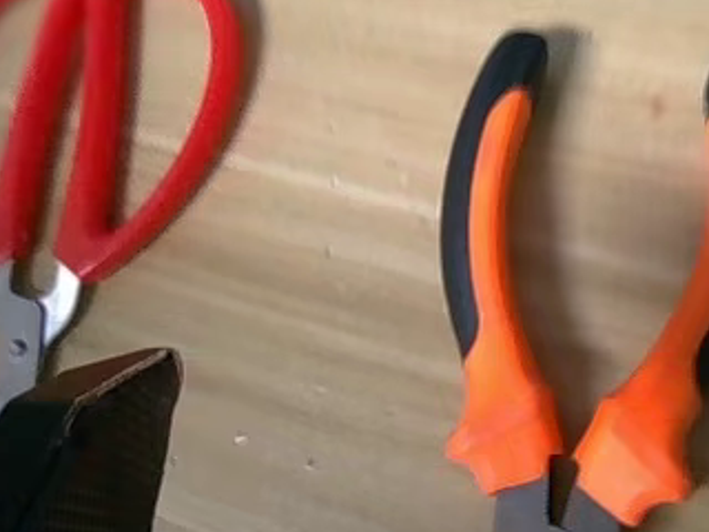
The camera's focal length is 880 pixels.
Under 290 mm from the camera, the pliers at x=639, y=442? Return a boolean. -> true
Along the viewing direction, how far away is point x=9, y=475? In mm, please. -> 68
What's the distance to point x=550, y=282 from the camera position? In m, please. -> 0.178
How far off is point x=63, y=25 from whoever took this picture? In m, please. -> 0.229
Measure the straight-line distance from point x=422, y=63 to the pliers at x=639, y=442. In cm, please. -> 10.0
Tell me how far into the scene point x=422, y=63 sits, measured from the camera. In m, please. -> 0.202
